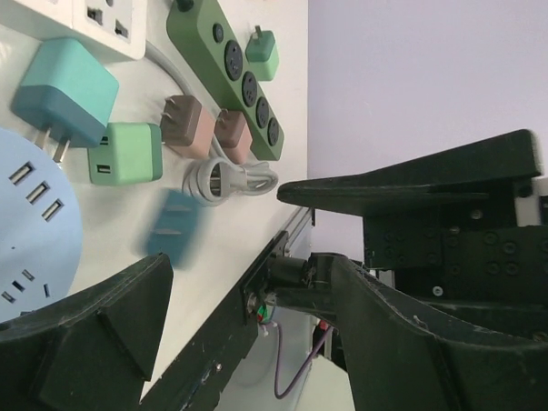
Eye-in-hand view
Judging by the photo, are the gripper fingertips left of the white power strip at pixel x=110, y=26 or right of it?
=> Right.
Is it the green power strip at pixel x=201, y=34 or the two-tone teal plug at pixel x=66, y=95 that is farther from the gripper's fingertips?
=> The green power strip.
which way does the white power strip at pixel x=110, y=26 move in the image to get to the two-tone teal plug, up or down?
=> Down.
